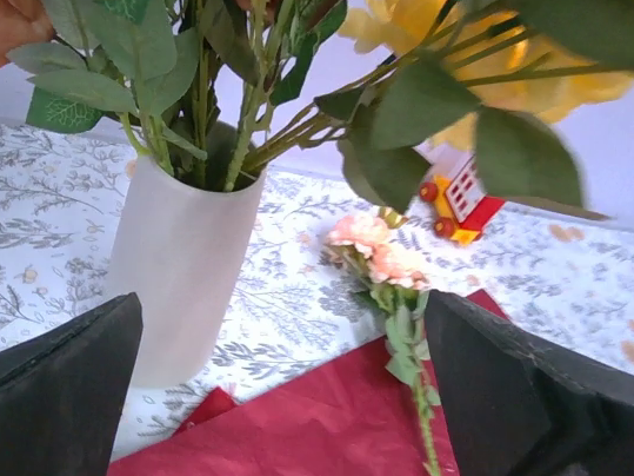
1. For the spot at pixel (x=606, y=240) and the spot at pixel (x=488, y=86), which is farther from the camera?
the spot at pixel (x=606, y=240)
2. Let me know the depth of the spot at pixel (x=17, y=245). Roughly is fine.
438mm
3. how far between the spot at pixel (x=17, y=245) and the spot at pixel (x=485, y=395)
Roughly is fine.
451mm
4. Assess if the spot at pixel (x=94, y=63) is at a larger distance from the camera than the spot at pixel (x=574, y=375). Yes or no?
yes
